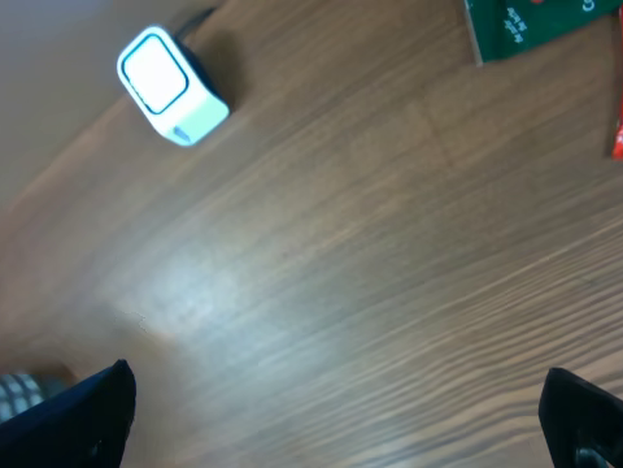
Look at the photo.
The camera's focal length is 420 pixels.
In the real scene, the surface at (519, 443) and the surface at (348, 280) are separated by twenty-four centimetres, point to point.
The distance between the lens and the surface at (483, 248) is forty-three centimetres.
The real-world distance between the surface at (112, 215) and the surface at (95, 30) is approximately twenty-six centimetres.
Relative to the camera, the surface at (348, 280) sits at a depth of forty-nine centimetres.
